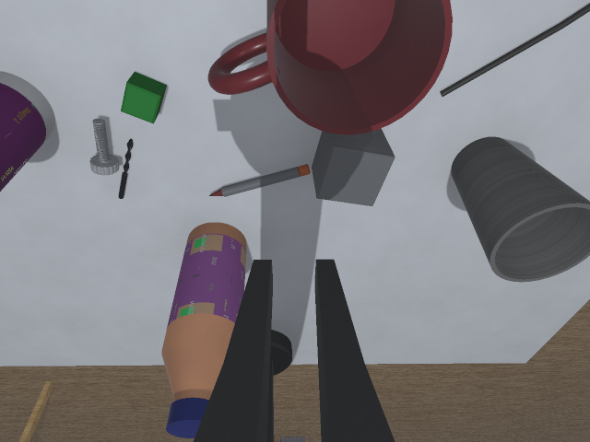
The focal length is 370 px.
How much farther off is the pen at (263, 180) than the cup at (514, 199)? A rough figure will do. Reply in plain English.
Answer:
Estimated 0.07 meters.
What's the distance to the bottle at (202, 320) from the camera position? A rough figure will do. Reply in plain English.
Answer:
The camera is 0.26 meters from the bottle at (202, 320).
What distance separates the spot at (356, 241) from the camera? A rough figure will do. Reply in plain English.
Answer:
About 0.36 meters from the camera.
Camera distance of the mug at (344, 60)? A rough figure will do. Reply in plain English.
Answer:
0.24 meters or so.
Where along the depth axis is the spot at (555, 319), counting from the camera? A rough figure will do. Reply in plain English.
Answer:
Maybe 0.47 meters.
